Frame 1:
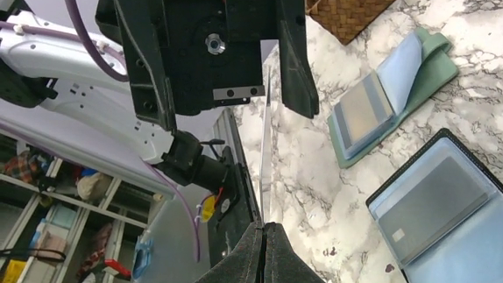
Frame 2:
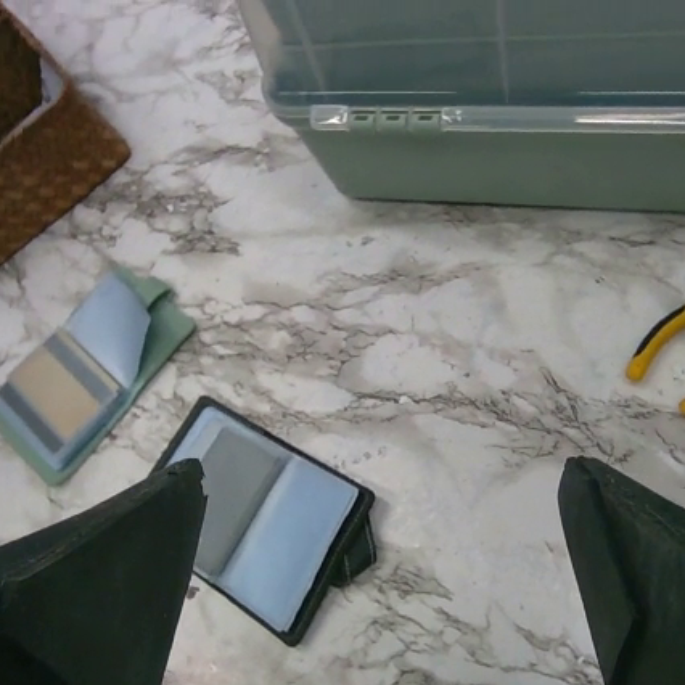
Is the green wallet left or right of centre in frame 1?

right

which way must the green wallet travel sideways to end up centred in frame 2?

right

